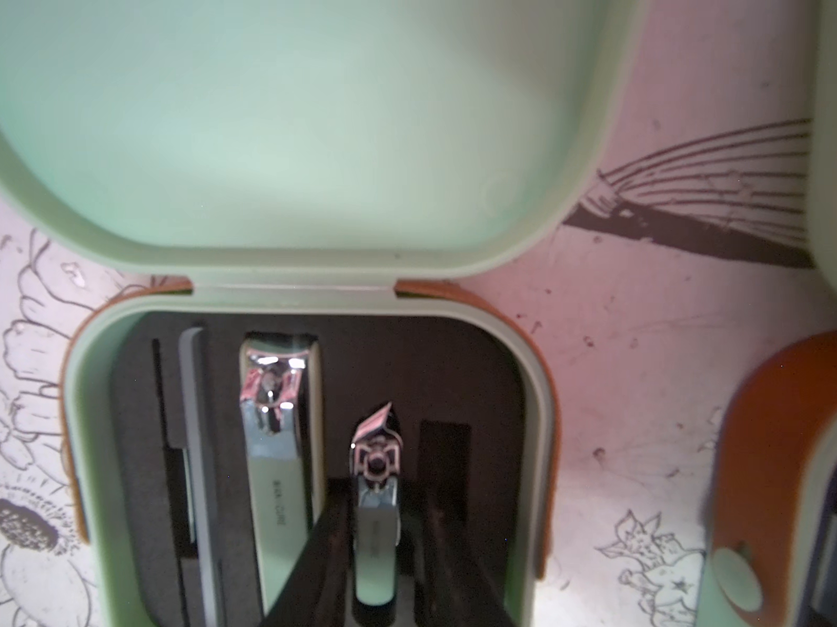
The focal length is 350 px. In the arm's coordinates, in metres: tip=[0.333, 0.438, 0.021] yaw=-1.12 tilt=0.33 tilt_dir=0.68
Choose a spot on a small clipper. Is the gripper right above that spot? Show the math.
Small clipper: pixel (375, 450)
Spot straight below the gripper: (389, 509)
Offset right in the image ~ -0.002 m
Offset up in the image ~ 0.021 m
Image right, in the arm's axes = (cos(yaw), sin(yaw)) = (cos(-1.12), sin(-1.12)) = (0.436, -0.900)
Image up, in the arm's axes = (-sin(yaw), cos(yaw)) = (0.900, 0.436)
Move = offset right * image right + offset up * image up = -0.002 * (0.436, -0.900) + 0.021 * (0.900, 0.436) = (0.018, 0.011) m
Target = tip + move = (0.333, 0.438) + (0.018, 0.011) = (0.351, 0.449) m
Length of the move = sqrt(0.018**2 + 0.011**2) = 0.021 m
Lined up (within 0.02 m)? 0.021 >= 0.02, so no
